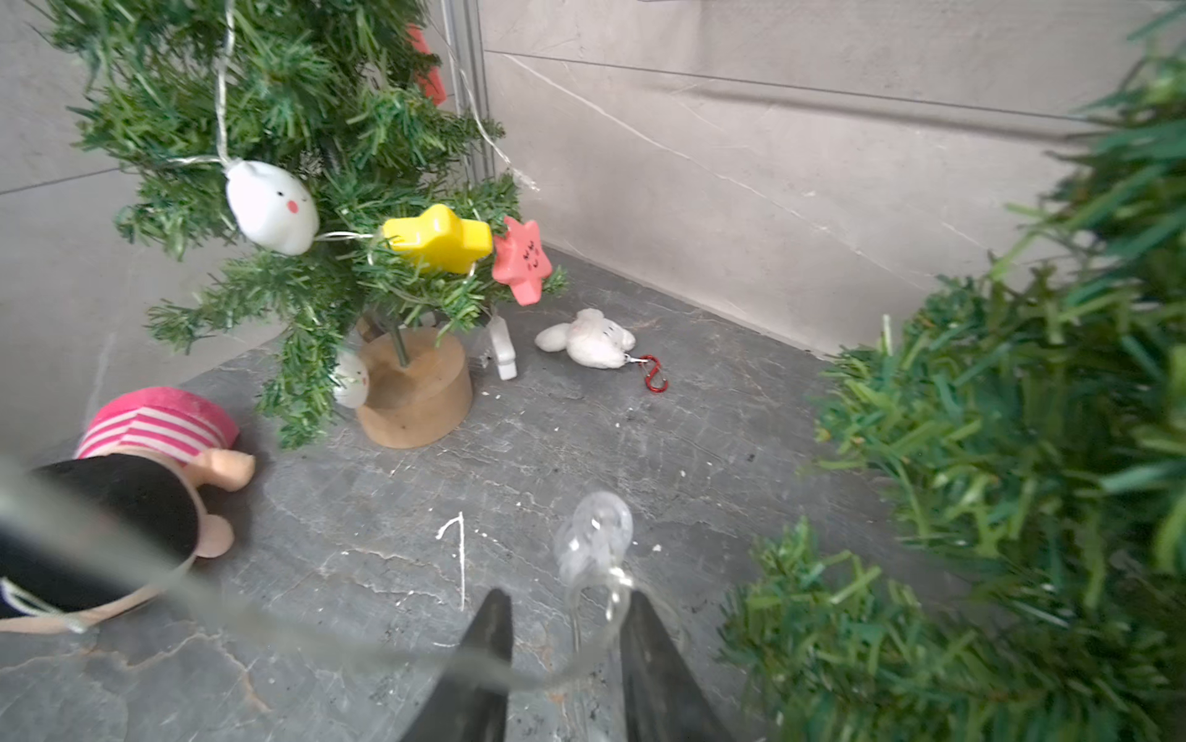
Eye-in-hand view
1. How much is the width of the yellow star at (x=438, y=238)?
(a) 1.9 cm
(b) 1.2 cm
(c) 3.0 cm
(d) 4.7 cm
c
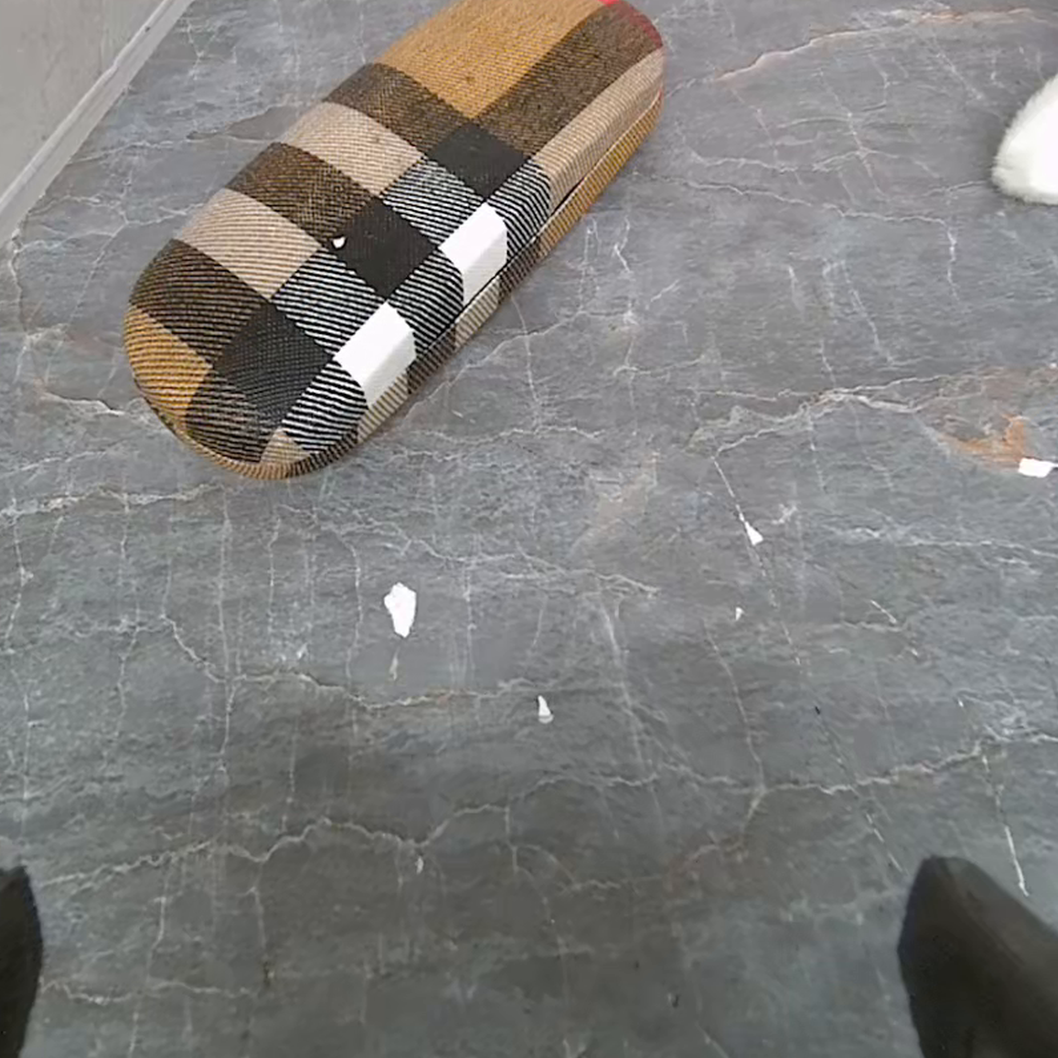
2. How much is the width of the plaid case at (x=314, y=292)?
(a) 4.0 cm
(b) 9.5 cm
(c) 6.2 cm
c
